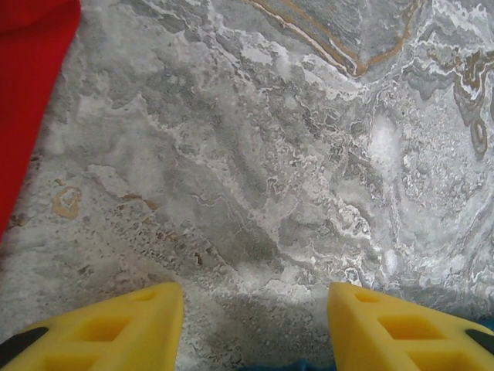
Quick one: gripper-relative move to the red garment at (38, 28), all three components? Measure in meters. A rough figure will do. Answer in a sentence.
The red garment is 0.05m left, 0.07m up and 0.01m forward.
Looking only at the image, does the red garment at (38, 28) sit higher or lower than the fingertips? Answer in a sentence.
In the image, the red garment at (38, 28) appears higher than the fingertips.
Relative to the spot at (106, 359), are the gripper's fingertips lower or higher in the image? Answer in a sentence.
In the image, the gripper's fingertips appear higher than the spot at (106, 359).
